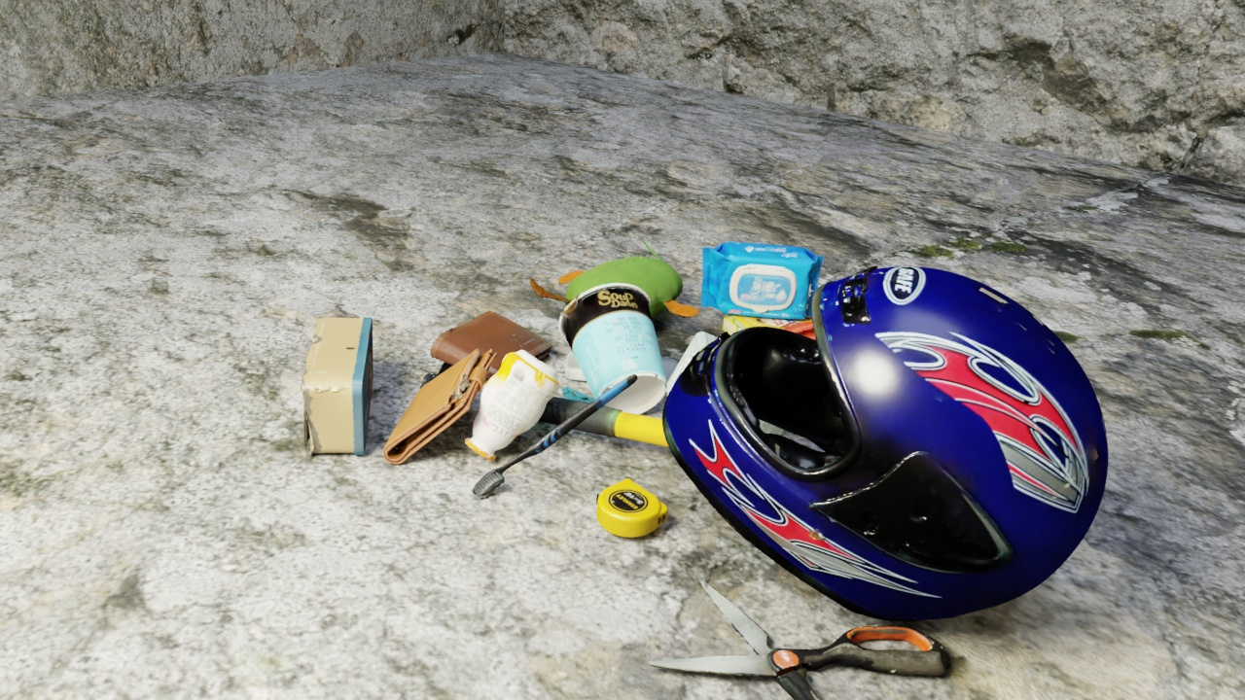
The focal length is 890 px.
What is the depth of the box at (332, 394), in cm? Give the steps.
Endpoints: (337, 317), (337, 453)
Real span ≈ 14.0 cm
Apparent span = 453 − 317 = 136 px
Distance from the camera = focal length × real span / apparent span = 890 × 14.0 / 136 = 91.6 cm
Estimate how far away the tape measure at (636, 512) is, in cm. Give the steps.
Endpoints: (596, 508), (667, 508)
Real span ≈ 6.4 cm
Apparent span = 667 − 596 = 71 px
Distance from the camera = focal length × real span / apparent span = 890 × 6.4 / 71 = 80.2 cm
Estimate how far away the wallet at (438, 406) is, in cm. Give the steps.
Endpoints: (383, 448), (491, 361)
Real span ≈ 14.0 cm
Apparent span = √((491 − 383)² + (448 − 361)²) = 139 px
Distance from the camera = focal length × real span / apparent span = 890 × 14.0 / 139 = 89.6 cm
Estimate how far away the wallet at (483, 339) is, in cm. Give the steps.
Endpoints: (438, 336), (547, 356)
Real span ≈ 13.2 cm
Apparent span = √((547 − 438)² + (356 − 336)²) = 111 px
Distance from the camera = focal length × real span / apparent span = 890 × 13.2 / 111 = 105.8 cm
